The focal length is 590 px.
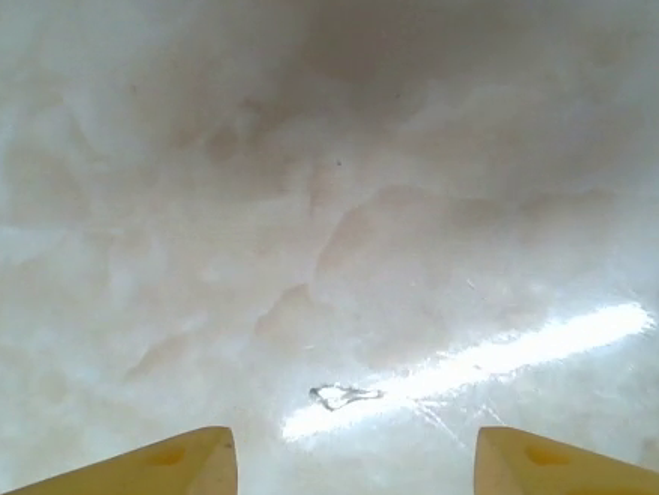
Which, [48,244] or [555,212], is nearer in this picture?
[555,212]

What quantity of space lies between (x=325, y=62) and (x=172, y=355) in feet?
0.278

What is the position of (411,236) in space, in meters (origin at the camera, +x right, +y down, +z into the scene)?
(0.018, -0.002, 0.130)

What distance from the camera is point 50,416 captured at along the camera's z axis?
0.173 metres

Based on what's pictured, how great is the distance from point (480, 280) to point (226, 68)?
2.81 inches

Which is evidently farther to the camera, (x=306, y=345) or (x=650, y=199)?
(x=306, y=345)

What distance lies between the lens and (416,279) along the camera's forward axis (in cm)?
13.3

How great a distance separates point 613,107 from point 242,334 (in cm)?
9.8

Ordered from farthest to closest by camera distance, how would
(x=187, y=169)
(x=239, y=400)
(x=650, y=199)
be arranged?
(x=239, y=400) > (x=187, y=169) > (x=650, y=199)

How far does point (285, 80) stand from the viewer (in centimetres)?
12.4

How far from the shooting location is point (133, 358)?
0.159 m

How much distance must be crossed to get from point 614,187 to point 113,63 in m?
0.110

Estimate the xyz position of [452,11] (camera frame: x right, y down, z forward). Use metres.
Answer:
(0.024, -0.045, 0.112)

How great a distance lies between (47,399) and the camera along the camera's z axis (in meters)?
0.171

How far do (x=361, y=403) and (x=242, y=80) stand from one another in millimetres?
82

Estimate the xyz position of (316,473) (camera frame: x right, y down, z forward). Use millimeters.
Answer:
(-3, 60, 159)

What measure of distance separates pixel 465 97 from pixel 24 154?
4.11 inches

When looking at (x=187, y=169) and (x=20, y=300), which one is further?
(x=20, y=300)

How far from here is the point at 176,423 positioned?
0.163m

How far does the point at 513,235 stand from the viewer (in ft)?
0.408

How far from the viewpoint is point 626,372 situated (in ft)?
0.425

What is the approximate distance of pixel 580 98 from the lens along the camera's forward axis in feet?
0.367

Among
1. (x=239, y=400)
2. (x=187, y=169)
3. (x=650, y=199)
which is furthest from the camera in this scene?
(x=239, y=400)
